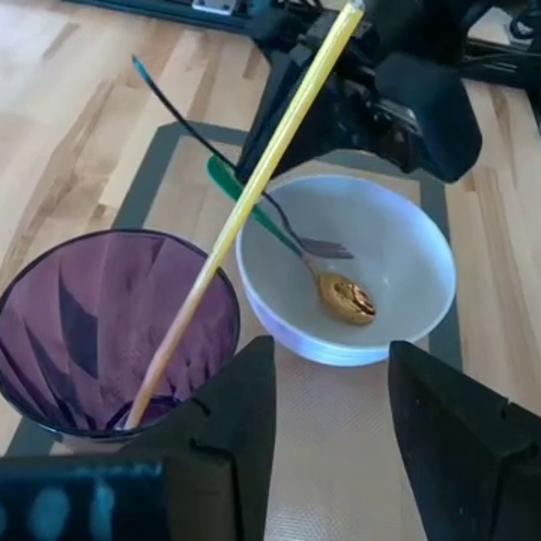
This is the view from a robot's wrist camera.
Q1. The purple cup located at (41,352) stays where it is. Does the yellow stick located at (232,224) need to be moved left or right to reach it?
A1. Left

Q2. As seen in the frame, should the purple cup located at (41,352) be carried up or down to reach the yellow stick located at (232,224)?
A2. Up

Q3. Determine whether a 4 centimeters forward translation of the gripper leaves the fingertips short of the point level with the yellow stick located at (232,224). Write 1 for yes and 0 for no.
A3. 1

